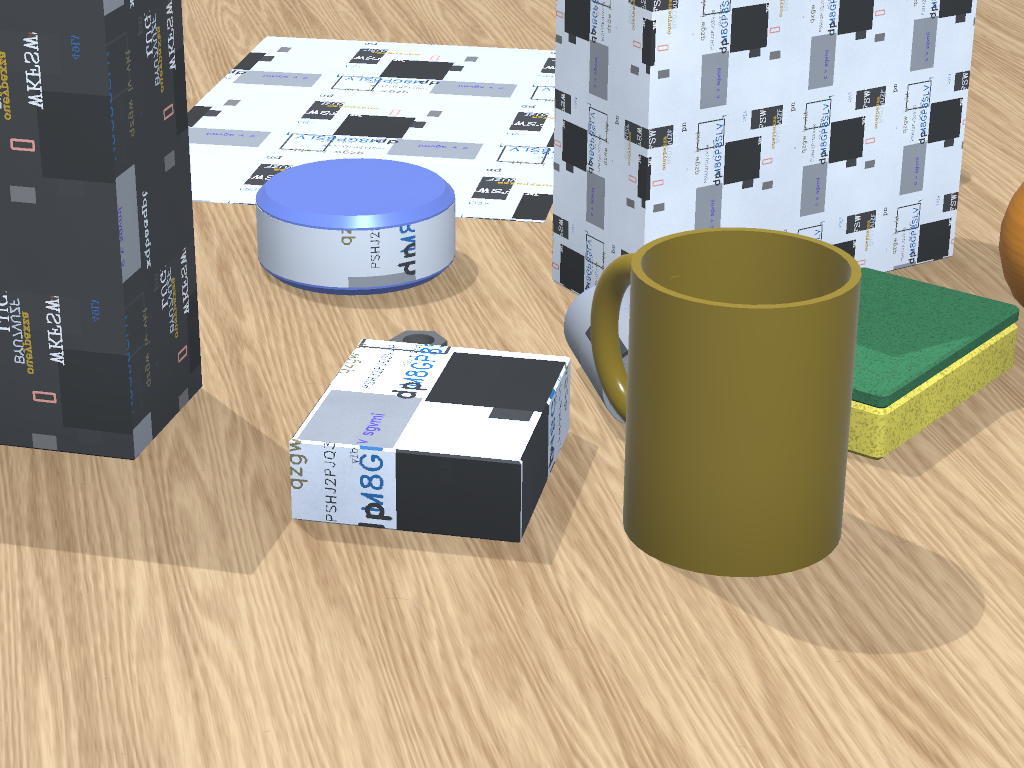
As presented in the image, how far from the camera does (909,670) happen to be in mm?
632

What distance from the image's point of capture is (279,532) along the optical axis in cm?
70.8

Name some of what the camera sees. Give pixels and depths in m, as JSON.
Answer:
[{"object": "can", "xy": [355, 226], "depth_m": 0.886}]

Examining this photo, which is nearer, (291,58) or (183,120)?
(183,120)

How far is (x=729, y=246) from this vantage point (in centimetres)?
71.1

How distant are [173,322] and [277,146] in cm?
32.5

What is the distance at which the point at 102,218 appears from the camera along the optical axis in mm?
721

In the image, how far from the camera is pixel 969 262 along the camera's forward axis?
3.096 feet

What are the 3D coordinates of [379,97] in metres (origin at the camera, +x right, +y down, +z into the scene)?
(-0.072, -0.155, 1.169)

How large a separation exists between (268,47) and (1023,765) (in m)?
0.790

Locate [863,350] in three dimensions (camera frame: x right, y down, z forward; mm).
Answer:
(127, -12, 784)

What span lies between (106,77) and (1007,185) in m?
0.503

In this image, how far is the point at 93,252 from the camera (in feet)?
2.384

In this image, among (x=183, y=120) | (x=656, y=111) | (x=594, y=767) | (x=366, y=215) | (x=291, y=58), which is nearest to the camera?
(x=594, y=767)

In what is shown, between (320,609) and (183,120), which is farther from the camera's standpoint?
(183,120)

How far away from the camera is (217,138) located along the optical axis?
43.27 inches

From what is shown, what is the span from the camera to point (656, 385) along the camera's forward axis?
671mm

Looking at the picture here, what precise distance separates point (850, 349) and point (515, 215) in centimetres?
34.5
